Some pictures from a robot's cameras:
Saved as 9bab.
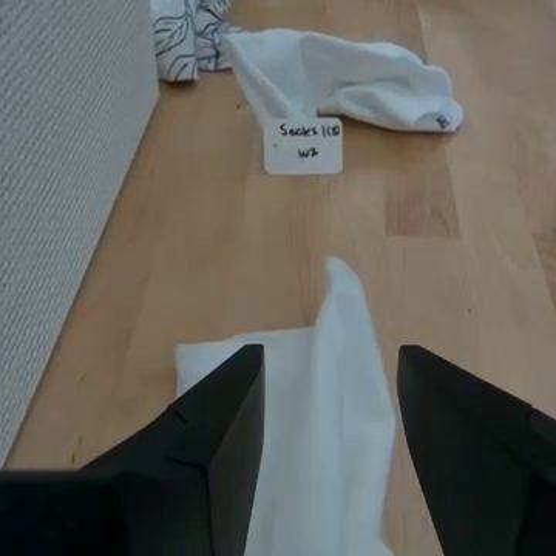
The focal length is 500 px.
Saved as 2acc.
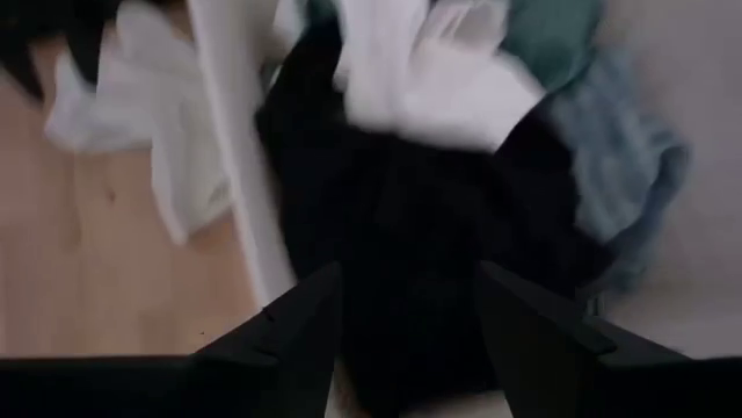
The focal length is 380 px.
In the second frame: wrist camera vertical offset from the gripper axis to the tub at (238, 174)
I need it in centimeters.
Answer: up by 0.8 cm
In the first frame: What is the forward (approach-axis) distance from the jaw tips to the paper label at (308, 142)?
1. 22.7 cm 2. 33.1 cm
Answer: 1
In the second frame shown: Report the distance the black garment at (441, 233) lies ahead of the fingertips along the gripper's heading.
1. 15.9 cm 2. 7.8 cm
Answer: 2
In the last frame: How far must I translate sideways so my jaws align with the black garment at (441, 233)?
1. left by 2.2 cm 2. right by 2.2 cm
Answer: 2
